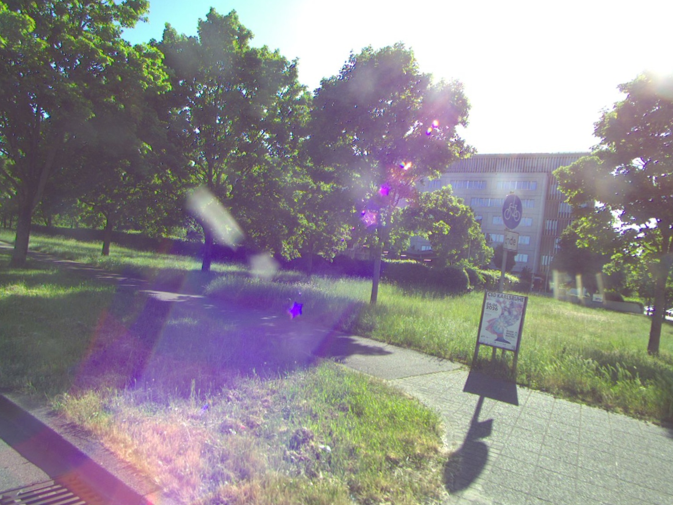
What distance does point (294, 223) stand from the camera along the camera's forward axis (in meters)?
22.8

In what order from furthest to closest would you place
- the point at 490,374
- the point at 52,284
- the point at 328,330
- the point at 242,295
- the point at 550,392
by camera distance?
1. the point at 242,295
2. the point at 52,284
3. the point at 328,330
4. the point at 490,374
5. the point at 550,392

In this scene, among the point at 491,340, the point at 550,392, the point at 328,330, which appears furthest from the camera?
the point at 328,330

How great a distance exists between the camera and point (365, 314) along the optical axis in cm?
1045

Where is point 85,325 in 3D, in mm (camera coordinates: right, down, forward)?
(-3576, 993, 6356)

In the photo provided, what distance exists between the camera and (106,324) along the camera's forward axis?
672 centimetres

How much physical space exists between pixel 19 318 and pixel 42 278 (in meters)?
6.75

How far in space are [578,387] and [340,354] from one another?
11.4ft

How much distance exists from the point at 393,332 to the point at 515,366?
240 cm

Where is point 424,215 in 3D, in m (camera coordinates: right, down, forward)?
(3.20, -1.29, 17.08)

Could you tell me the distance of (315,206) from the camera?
17566mm

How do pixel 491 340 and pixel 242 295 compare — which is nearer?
pixel 491 340

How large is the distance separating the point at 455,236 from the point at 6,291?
35.3 metres

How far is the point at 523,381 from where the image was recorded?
682 centimetres

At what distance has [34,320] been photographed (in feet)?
21.4

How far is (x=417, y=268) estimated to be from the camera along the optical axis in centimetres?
3808

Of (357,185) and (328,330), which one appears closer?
(328,330)

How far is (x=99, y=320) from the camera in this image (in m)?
6.47

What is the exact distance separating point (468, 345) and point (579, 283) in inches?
2525

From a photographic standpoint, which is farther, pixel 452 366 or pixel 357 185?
pixel 357 185

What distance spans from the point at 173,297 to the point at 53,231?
205 feet

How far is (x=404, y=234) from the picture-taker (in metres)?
17.3

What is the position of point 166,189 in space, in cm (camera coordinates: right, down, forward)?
(-784, -279, 2108)
